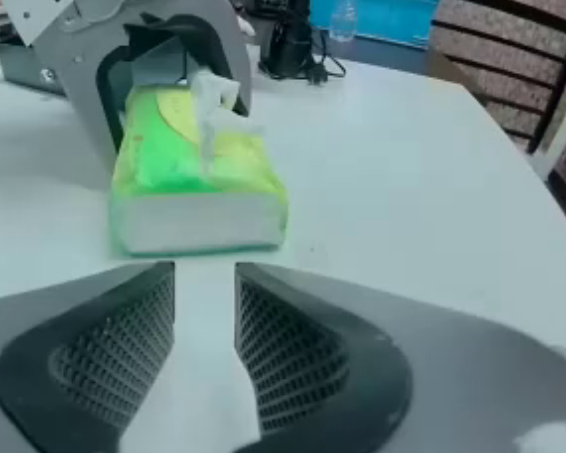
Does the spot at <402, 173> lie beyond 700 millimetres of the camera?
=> no
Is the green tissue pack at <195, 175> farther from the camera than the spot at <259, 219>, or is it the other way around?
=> The spot at <259, 219>, it's more distant.
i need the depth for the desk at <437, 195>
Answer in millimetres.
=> 262 millimetres from the camera.
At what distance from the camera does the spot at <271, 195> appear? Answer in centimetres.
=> 15.9 centimetres from the camera.
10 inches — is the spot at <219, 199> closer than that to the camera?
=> yes
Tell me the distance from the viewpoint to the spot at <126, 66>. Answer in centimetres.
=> About 22.1 centimetres from the camera.
